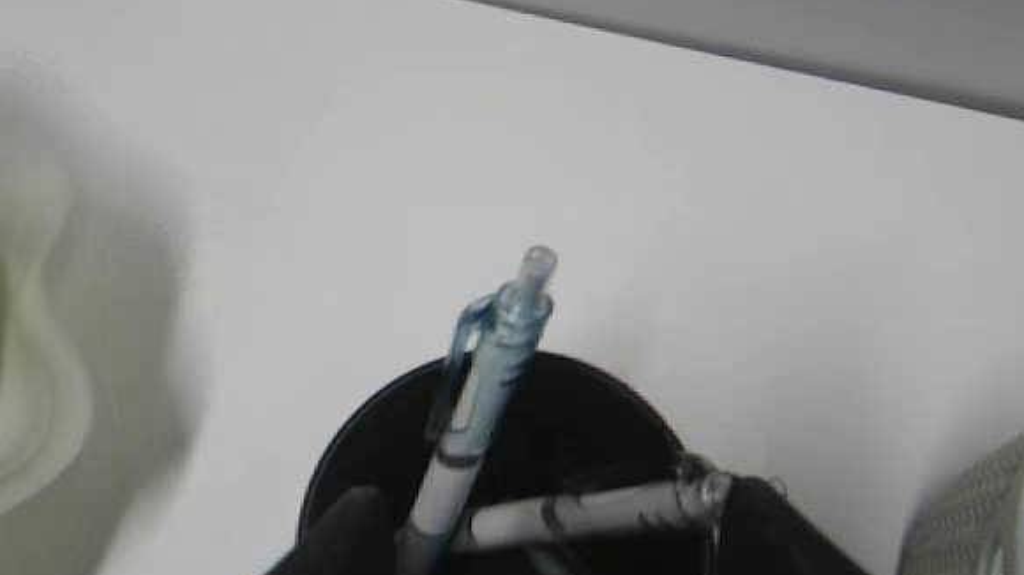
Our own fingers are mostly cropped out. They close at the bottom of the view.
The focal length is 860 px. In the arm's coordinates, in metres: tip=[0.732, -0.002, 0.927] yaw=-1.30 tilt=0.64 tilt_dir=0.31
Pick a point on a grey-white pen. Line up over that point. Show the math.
Grey-white pen: at (590, 512)
Where the gripper would land: (564, 553)
Error right in the image ~ 0.007 m
Error up in the image ~ 0.009 m
Image right, in the arm's axes = (cos(yaw), sin(yaw)) = (cos(-1.30), sin(-1.30)) = (0.267, -0.964)
Image up, in the arm's axes = (-sin(yaw), cos(yaw)) = (0.964, 0.267)
Move = error right * image right + error up * image up = 0.007 * (0.267, -0.964) + 0.009 * (0.964, 0.267) = (0.011, -0.004) m
New position = tip + move = (0.732, -0.002) + (0.011, -0.004) = (0.743, -0.006) m
Length of the move = sqrt(0.011**2 + (-0.004)**2) = 0.012 m
Already lined up (within 0.02 m)? 0.012 < 0.02, so yes
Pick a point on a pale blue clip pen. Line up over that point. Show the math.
Pale blue clip pen: at (475, 420)
Where the gripper would land: (564, 553)
Error right in the image ~ -0.018 m
Error up in the image ~ 0.027 m
Image right, in the arm's axes = (cos(yaw), sin(yaw)) = (cos(-1.30), sin(-1.30)) = (0.267, -0.964)
Image up, in the arm's axes = (-sin(yaw), cos(yaw)) = (0.964, 0.267)
Move = error right * image right + error up * image up = -0.018 * (0.267, -0.964) + 0.027 * (0.964, 0.267) = (0.021, 0.025) m
New position = tip + move = (0.732, -0.002) + (0.021, 0.025) = (0.753, 0.023) m
Length of the move = sqrt(0.021**2 + 0.025**2) = 0.033 m
Already lined up (within 0.02 m)? 0.033 >= 0.02, so no
